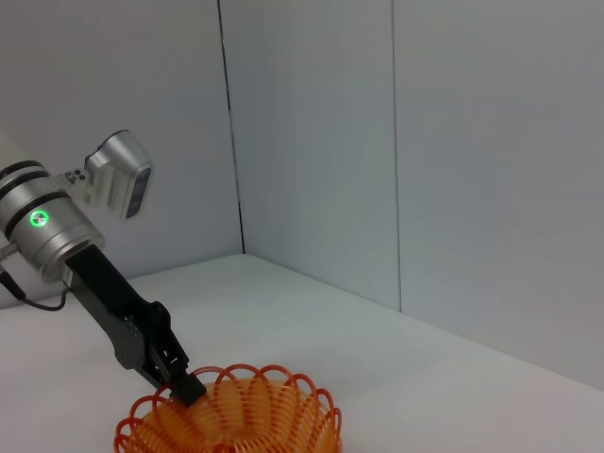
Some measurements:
What's nearer the camera in this picture, the spot at (472, 421) or the spot at (260, 31)?

It looks like the spot at (472, 421) is nearer.

What's nearer the camera in this picture, the spot at (295, 209) or the spot at (91, 436)?

It looks like the spot at (91, 436) is nearer.

What's nearer the camera in this picture, the spot at (537, 382) or the spot at (215, 28)?

It looks like the spot at (537, 382) is nearer.

